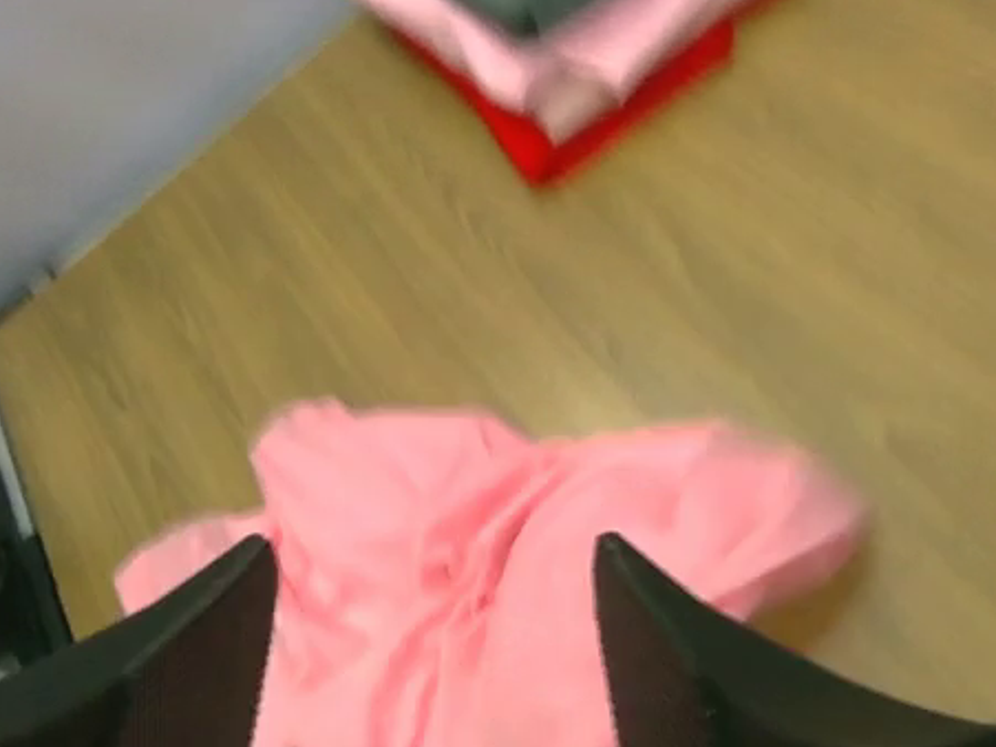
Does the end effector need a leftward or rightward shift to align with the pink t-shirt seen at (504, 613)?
right
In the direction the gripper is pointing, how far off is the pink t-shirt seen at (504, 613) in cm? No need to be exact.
13
